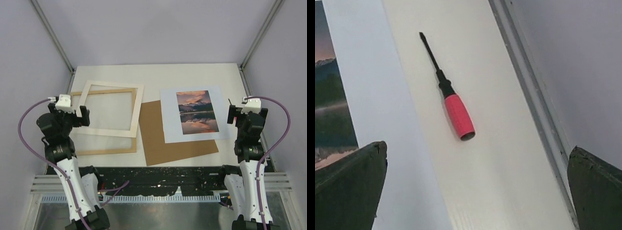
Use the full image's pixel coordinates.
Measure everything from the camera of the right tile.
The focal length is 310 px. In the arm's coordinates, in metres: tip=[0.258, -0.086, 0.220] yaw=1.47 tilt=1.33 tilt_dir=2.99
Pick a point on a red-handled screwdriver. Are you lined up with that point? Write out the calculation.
Red-handled screwdriver: pixel (456, 112)
Where the gripper would land if it went straight down: (435, 215)
Offset right in the picture ≈ 0.015 m
Offset up in the picture ≈ 0.113 m
Picture right, in the arm's axes = (cos(yaw), sin(yaw)) = (cos(1.47), sin(1.47)) = (0.101, 0.995)
Picture up, in the arm's axes = (-sin(yaw), cos(yaw)) = (-0.995, 0.101)
Move = offset right × picture right + offset up × picture up = 0.015 × (0.101, 0.995) + 0.113 × (-0.995, 0.101) = (-0.111, 0.026) m
Target = tip + move = (0.258, -0.086) + (-0.111, 0.026) = (0.147, -0.060) m
Distance to move = √((-0.111)² + 0.026²) = 0.114 m
Lined up (within 0.02 m)? 0.114 ≥ 0.02, so no
